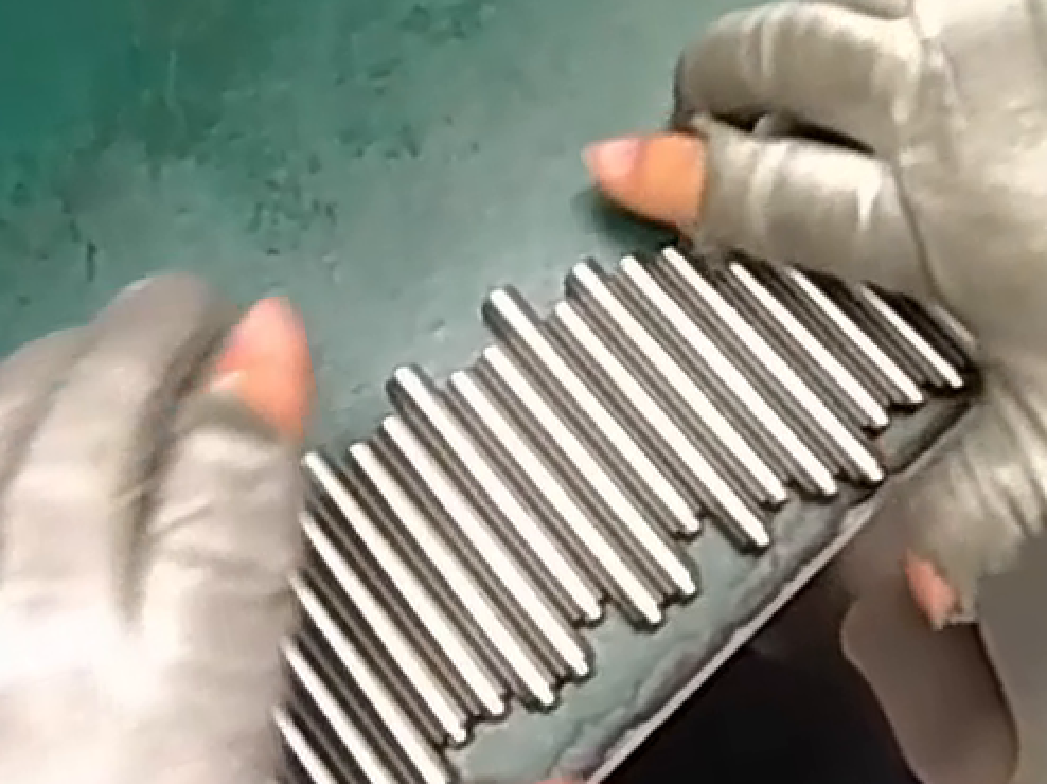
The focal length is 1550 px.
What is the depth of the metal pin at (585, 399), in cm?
29.2
